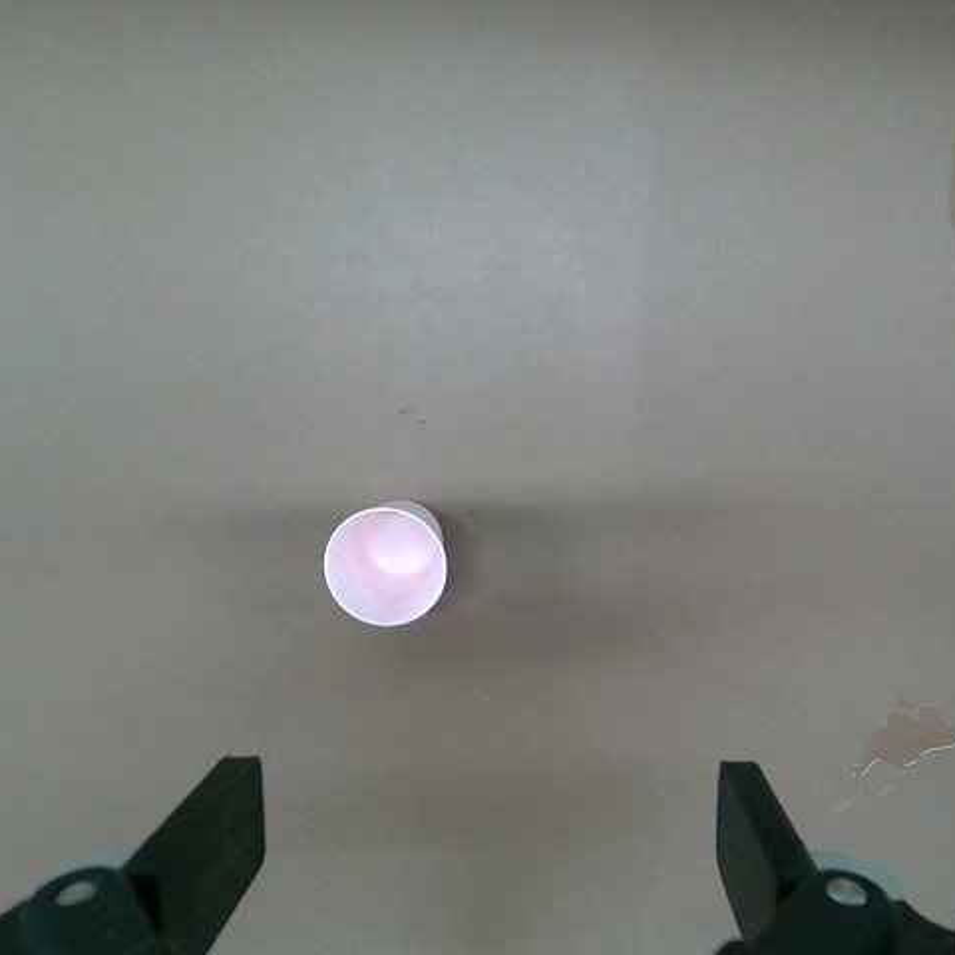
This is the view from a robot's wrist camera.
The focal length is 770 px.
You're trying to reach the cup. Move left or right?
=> left
